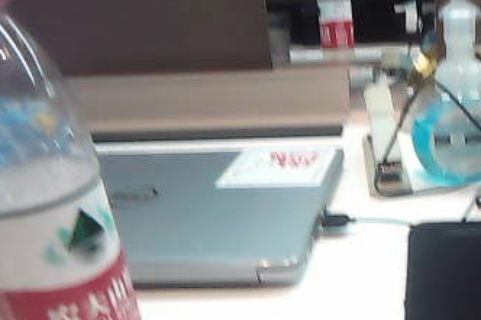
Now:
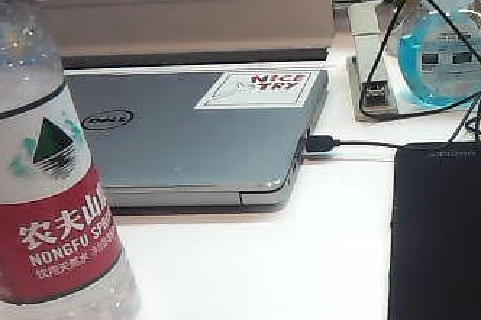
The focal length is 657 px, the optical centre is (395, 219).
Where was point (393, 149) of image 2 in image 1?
[406, 227]
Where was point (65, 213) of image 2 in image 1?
[93, 297]
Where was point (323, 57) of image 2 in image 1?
[339, 132]
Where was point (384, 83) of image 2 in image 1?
[398, 163]
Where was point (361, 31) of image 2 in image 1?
[376, 109]
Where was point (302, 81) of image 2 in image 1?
[318, 159]
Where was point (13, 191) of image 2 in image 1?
[45, 278]
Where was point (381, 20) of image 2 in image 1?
[395, 100]
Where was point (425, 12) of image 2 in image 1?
[438, 97]
